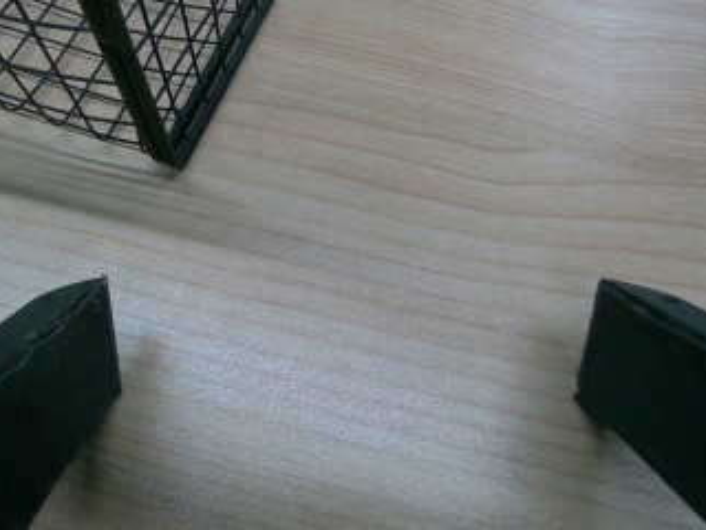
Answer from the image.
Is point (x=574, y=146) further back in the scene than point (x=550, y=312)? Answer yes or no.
Yes.
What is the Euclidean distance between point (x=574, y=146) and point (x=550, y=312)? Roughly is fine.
47 mm.
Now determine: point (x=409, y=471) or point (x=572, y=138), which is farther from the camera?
Point (x=572, y=138).
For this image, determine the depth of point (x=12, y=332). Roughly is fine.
61 mm.
